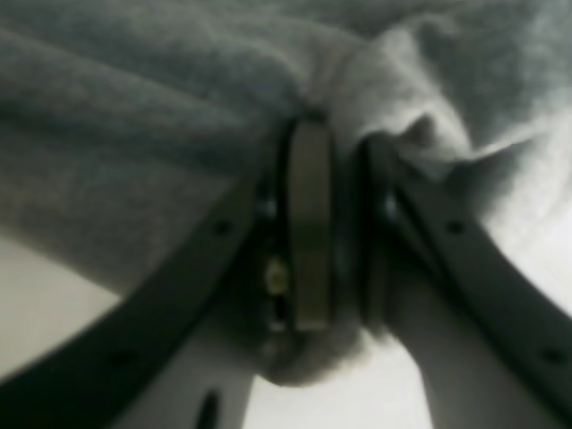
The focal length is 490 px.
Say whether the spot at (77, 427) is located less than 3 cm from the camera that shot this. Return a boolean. false
